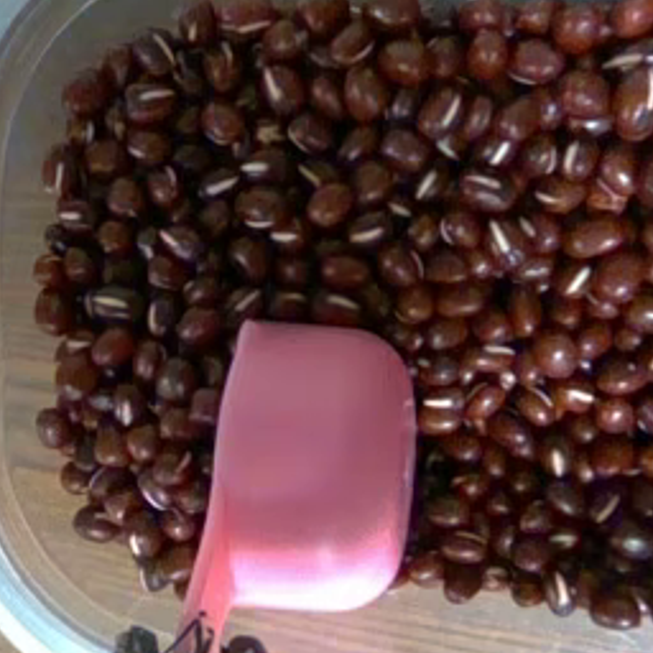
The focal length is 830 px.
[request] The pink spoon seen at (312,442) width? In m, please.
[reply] My estimate is 0.029 meters.
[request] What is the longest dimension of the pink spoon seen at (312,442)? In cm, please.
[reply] Somewhere around 4.0 centimeters.
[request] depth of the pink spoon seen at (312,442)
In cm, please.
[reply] Depth: 11.5 centimeters.
